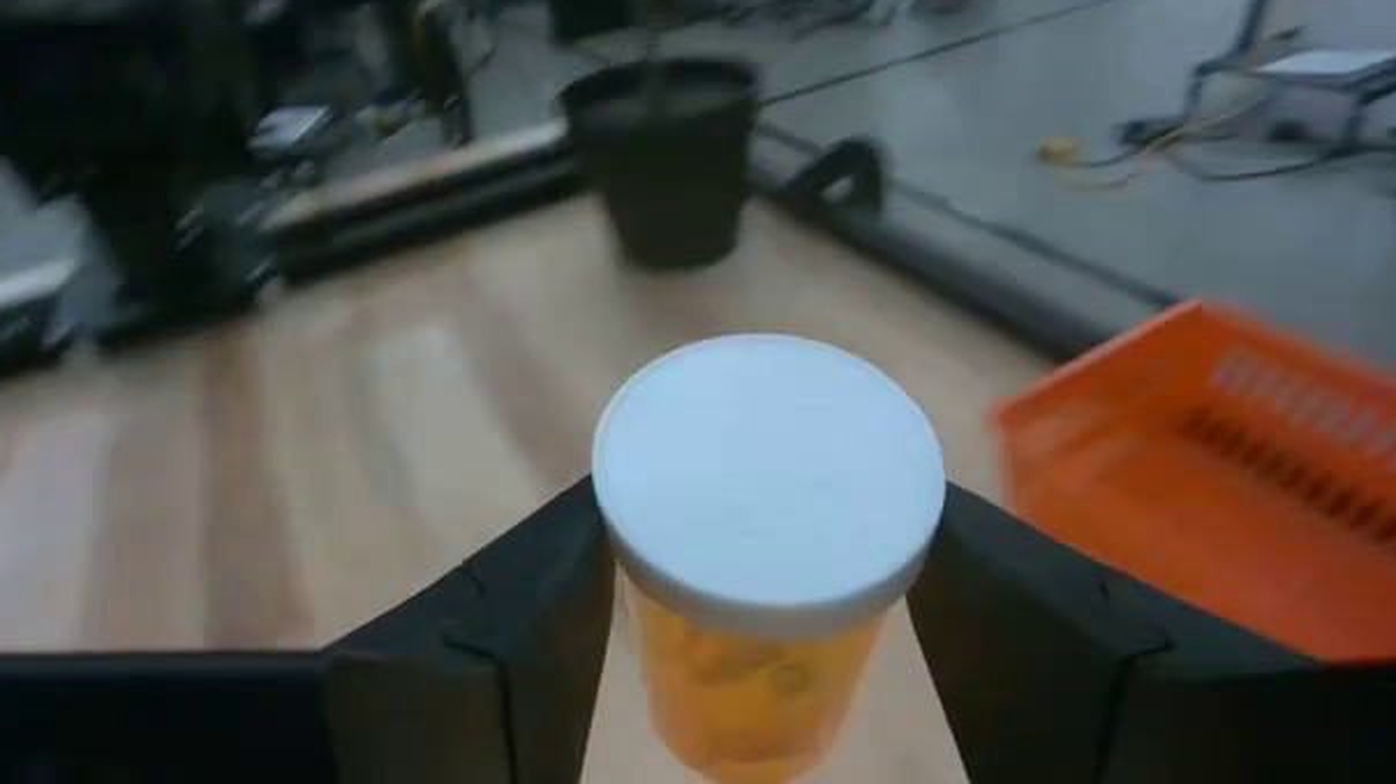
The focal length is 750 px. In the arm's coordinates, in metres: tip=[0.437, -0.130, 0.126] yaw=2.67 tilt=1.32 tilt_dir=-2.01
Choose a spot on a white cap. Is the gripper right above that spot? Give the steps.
White cap: pixel (768, 466)
Spot straight below the gripper: (758, 500)
Gap right in the image ≈ 0.001 m
Gap up in the image ≈ -0.011 m, after correcting for the viewing angle (in raw pixels, the point is above the landing spot)
Image right, in the arm's axes = (cos(yaw), sin(yaw)) = (cos(2.67), sin(2.67)) = (-0.891, 0.454)
Image up, in the arm's axes = (-sin(yaw), cos(yaw)) = (-0.454, -0.891)
Move = gap right × image right + gap up × image up = 0.001 × (-0.891, 0.454) + (-0.011) × (-0.454, -0.891) = (0.004, 0.010) m
Target = tip + move = (0.437, -0.130) + (0.004, 0.010) = (0.441, -0.120) m
Distance to move = √(0.004² + 0.010²) = 0.011 m
Lined up (within 0.02 m)? 0.011 < 0.02, so yes
